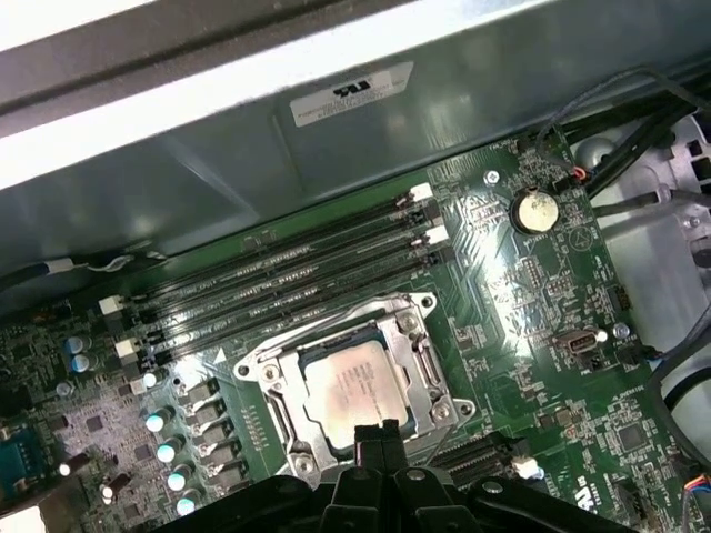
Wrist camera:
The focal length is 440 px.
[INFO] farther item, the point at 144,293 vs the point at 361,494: The point at 144,293.
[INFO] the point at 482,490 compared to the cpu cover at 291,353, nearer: The point at 482,490.
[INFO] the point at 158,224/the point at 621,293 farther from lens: The point at 621,293.
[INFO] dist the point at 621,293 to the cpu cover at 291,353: 16.4 centimeters.
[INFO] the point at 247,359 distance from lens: 21.0 centimeters.
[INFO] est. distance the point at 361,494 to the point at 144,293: 15.3 centimeters.
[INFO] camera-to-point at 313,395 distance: 20.5 centimeters.
